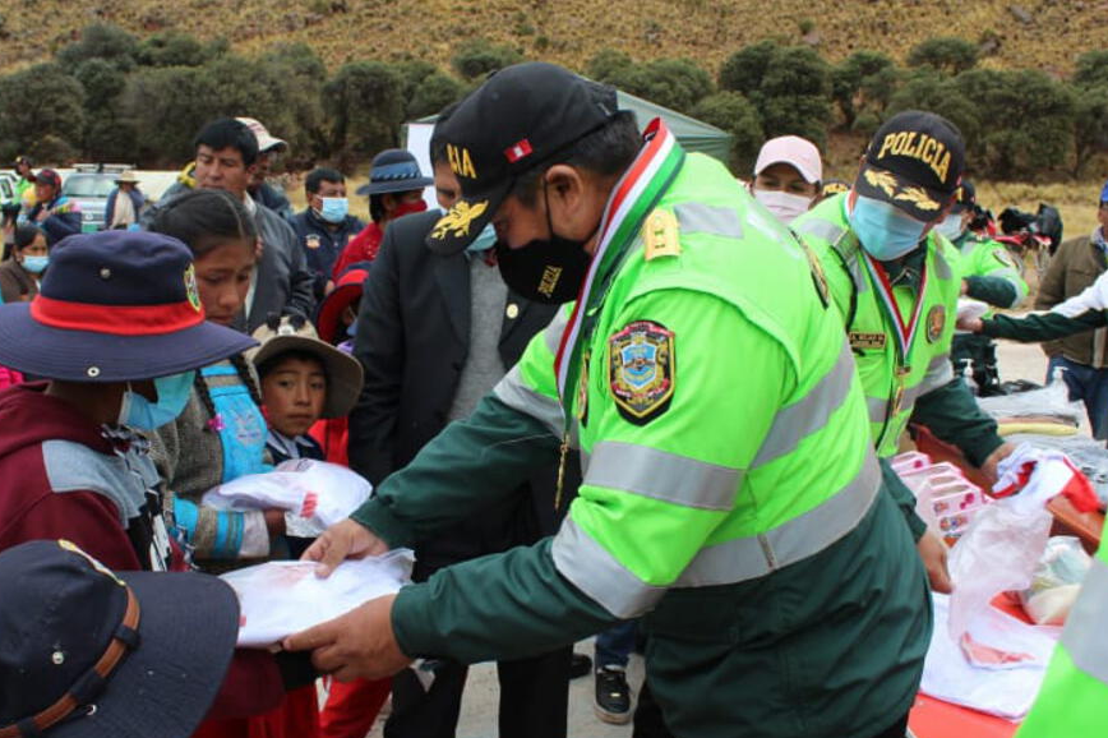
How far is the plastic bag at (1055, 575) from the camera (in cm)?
311.7
